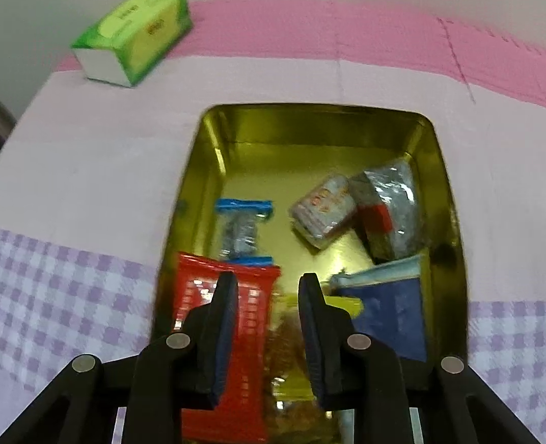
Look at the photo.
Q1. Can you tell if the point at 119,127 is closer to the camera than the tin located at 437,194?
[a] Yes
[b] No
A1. b

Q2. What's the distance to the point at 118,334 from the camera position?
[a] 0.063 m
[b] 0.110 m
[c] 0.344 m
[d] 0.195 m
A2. d

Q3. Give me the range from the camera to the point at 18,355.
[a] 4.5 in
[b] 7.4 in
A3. b

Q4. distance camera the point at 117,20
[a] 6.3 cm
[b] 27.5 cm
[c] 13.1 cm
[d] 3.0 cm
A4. b

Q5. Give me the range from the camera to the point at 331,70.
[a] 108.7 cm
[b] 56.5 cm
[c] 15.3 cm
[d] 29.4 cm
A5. d

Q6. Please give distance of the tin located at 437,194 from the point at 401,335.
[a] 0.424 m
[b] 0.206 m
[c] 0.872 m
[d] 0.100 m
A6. d

